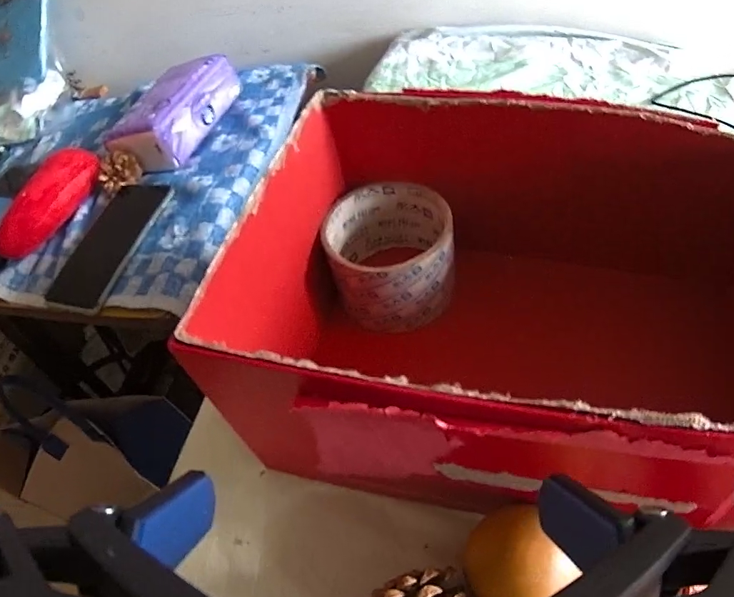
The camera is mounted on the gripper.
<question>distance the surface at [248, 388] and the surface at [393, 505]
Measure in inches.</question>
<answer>4.7</answer>
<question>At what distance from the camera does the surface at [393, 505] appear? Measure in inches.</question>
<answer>11.0</answer>
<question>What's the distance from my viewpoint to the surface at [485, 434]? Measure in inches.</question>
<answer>6.7</answer>
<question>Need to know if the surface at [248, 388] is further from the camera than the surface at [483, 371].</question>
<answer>No</answer>
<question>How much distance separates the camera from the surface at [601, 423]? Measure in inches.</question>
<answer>6.2</answer>
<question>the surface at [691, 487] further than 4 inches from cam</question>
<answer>Yes</answer>
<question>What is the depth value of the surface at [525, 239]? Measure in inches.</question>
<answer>14.2</answer>
